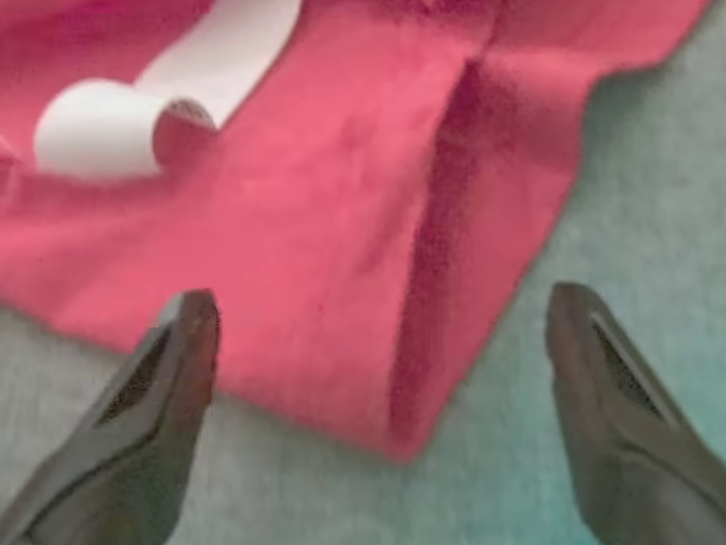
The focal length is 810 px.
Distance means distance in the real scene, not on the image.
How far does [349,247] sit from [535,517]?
45mm

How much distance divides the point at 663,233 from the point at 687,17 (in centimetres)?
4.5

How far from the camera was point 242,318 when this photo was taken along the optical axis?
12.4cm

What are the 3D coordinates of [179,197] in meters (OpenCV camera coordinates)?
(-0.032, -0.013, 0.139)

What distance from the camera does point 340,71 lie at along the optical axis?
5.56 inches

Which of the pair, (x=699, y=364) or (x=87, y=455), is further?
(x=699, y=364)

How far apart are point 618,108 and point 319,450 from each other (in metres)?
0.074

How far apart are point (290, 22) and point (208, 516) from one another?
88 mm

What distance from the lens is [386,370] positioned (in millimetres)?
110

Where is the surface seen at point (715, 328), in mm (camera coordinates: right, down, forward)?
(49, 8, 112)

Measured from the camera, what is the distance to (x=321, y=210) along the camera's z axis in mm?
127

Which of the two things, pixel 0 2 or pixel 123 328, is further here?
pixel 0 2

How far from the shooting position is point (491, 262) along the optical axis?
0.406ft

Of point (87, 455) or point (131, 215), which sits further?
point (131, 215)

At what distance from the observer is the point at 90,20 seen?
163 millimetres

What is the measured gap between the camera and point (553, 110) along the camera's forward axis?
4.85 inches

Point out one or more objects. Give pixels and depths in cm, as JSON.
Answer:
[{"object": "white label", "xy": [172, 84], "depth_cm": 15.2}]

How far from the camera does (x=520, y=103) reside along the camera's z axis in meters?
0.124
